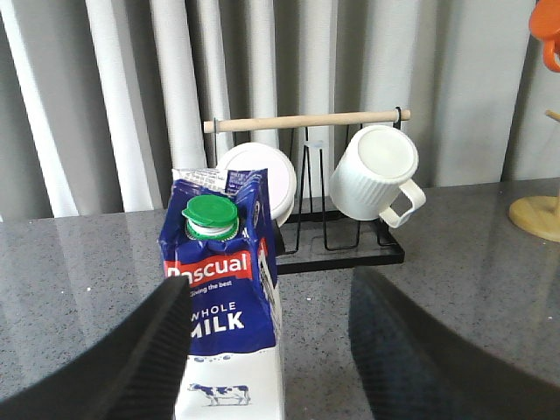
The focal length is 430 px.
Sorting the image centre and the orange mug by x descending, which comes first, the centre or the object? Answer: The object
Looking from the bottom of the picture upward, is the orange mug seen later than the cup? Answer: Yes
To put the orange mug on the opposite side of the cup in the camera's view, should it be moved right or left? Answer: Left
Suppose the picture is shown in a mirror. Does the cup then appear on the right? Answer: No
